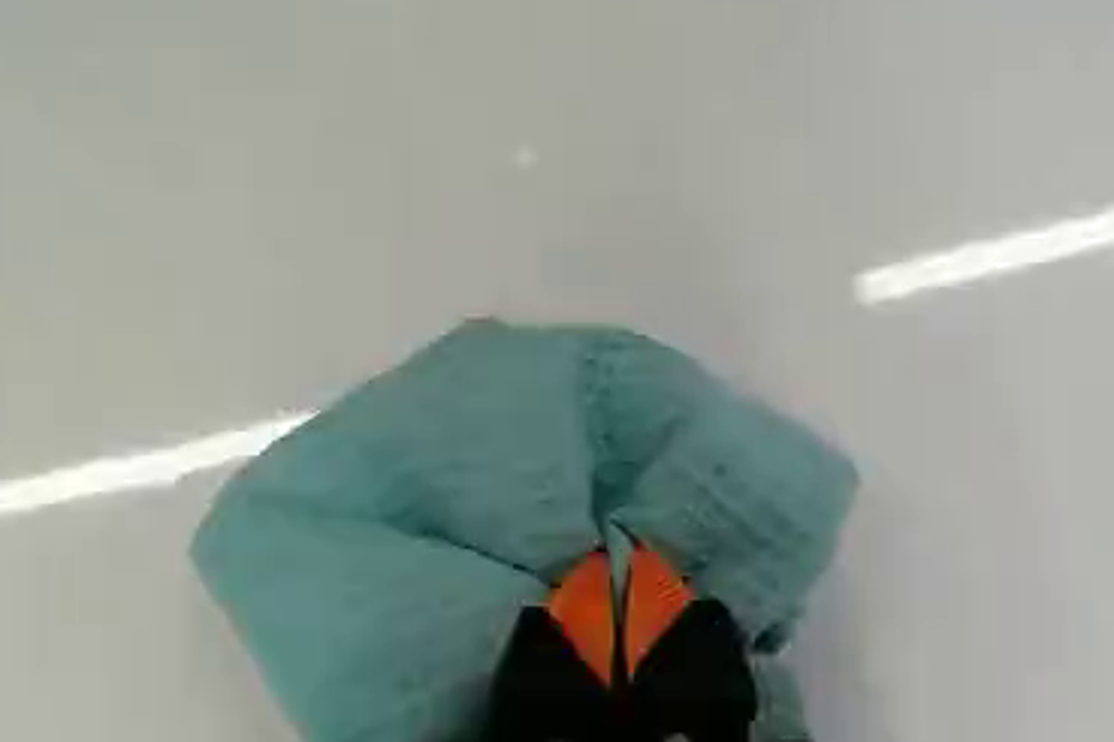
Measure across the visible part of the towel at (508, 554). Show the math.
Physical size ≈ 16.3 cm
Edge pixels: (224, 613), (854, 484)
Size in the image = sqrt((854 - 224)^2 + (613 - 484)^2) = 643 px
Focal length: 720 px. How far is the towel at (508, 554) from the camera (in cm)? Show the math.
Depth = focal length * physical size / size in the image = 720 * 16.3 / 643 = 18.3 cm
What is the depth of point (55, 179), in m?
0.270
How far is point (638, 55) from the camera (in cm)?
25.9
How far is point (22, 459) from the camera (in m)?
0.241
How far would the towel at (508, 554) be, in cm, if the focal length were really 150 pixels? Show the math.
Depth = focal length * physical size / size in the image = 150 * 16.3 / 643 = 3.8 cm
